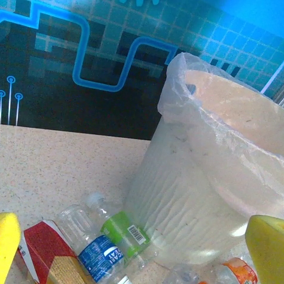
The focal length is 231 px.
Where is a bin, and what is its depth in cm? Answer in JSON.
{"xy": [218, 178], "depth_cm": 27.5}
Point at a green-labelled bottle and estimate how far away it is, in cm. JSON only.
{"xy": [129, 234], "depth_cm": 38.9}
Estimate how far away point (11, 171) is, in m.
0.47
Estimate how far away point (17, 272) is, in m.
0.34
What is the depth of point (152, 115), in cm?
68.8
